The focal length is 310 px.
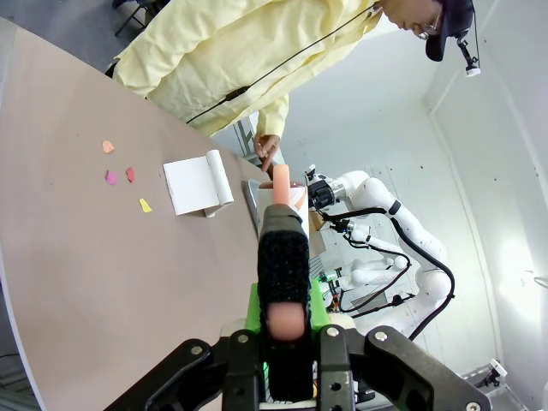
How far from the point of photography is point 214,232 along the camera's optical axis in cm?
66.9

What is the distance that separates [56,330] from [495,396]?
4039mm

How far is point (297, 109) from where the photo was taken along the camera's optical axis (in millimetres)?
3620

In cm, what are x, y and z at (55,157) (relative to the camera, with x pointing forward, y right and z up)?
(30.1, -27.1, 7.7)

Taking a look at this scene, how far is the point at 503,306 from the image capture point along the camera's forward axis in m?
2.890

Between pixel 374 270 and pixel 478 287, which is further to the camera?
pixel 478 287

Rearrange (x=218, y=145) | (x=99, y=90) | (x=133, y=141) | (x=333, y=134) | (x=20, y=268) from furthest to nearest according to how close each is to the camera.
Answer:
(x=333, y=134) → (x=218, y=145) → (x=133, y=141) → (x=99, y=90) → (x=20, y=268)

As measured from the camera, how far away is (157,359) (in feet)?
1.195

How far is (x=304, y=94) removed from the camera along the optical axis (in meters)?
3.363

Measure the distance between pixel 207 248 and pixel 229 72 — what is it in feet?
1.264

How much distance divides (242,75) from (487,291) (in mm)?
3986

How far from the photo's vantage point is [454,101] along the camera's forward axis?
9.427ft

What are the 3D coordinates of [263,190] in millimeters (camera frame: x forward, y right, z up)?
(1182, -62, 119)

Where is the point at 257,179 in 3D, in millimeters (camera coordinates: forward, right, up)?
(1190, -86, 163)

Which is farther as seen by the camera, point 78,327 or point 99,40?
point 99,40

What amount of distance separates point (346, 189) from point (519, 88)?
1857 millimetres

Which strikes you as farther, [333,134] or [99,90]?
[333,134]

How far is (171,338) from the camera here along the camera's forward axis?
41.0cm

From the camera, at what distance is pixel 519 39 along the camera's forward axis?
4.481 ft

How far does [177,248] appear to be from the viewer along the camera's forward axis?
510mm

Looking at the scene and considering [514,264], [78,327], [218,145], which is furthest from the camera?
[514,264]

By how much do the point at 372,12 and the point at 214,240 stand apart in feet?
2.152

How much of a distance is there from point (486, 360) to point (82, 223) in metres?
4.477
